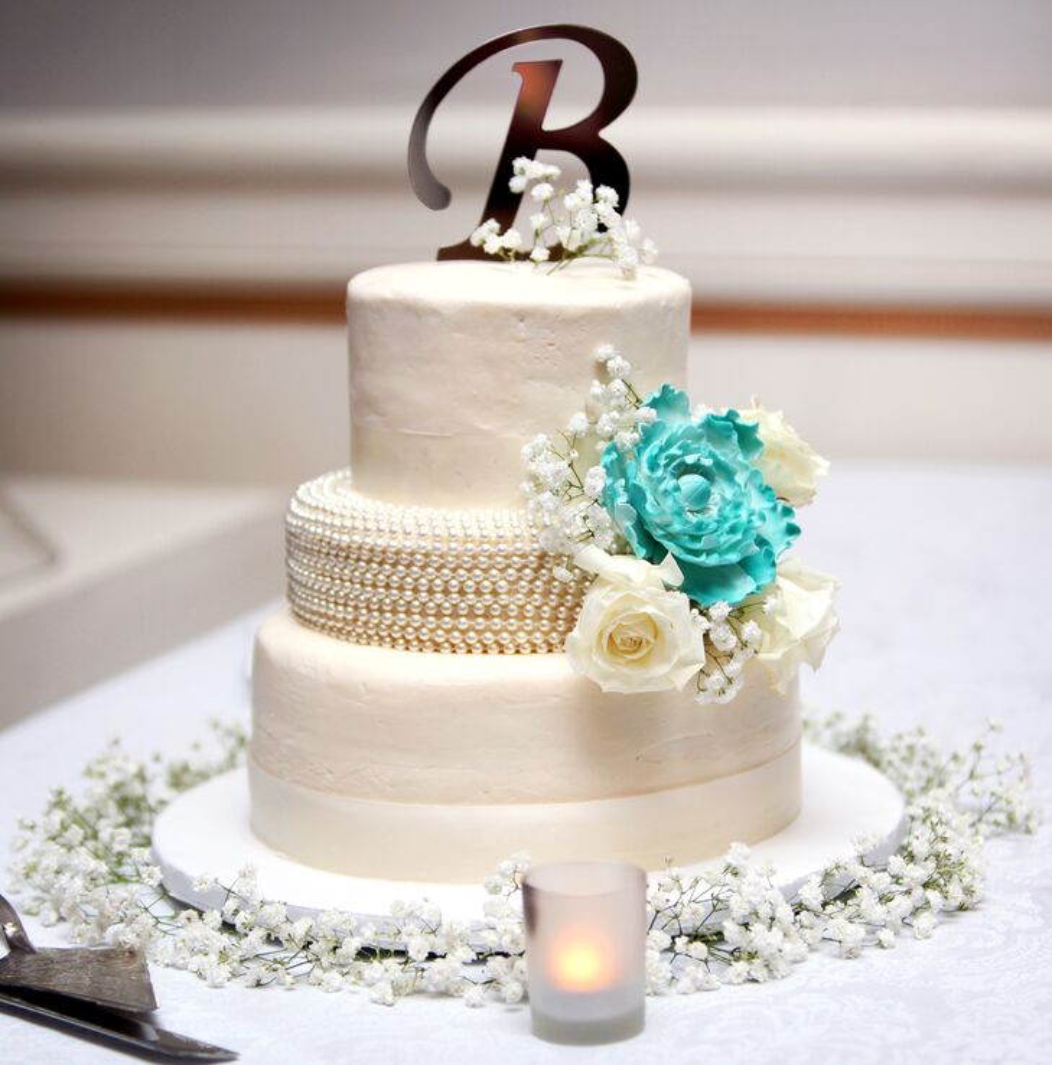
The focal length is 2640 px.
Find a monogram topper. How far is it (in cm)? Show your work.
Pixel: (533, 123)
Edge pixels: (417, 195), (631, 57)
Span in pixels = √((631 - 417)² + (195 - 57)²) = 255 px
Physical span ≈ 12.4 cm
Depth = focal length · physical span / span in pixels = 2640 · 12.4 / 255 = 128.4 cm
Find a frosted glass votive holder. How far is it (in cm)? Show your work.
Pixel: (586, 950)
Edge pixels: (583, 862), (589, 1042)
Span in pixels = √((589 - 583)² + (1042 - 862)²) = 180 px
Physical span ≈ 7.2 cm
Depth = focal length · physical span / span in pixels = 2640 · 7.2 / 180 = 105.6 cm
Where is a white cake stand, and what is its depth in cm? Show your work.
Pixel: (309, 888)
Edge pixels: (159, 865), (898, 818)
Span in pixels = √((898 - 159)² + (865 - 818)²) = 740 px
Physical span ≈ 34.6 cm
Depth = focal length · physical span / span in pixels = 2640 · 34.6 / 740 = 123.4 cm
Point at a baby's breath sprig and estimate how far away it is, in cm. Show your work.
Pixel: (579, 466)
Edge pixels: (556, 576), (619, 354)
Span in pixels = √((619 - 556)² + (576 - 354)²) = 231 px
Physical span ≈ 10.3 cm
Depth = focal length · physical span / span in pixels = 2640 · 10.3 / 231 = 117.7 cm
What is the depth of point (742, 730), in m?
1.213
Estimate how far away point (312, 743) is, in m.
1.208
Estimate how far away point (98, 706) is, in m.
1.606
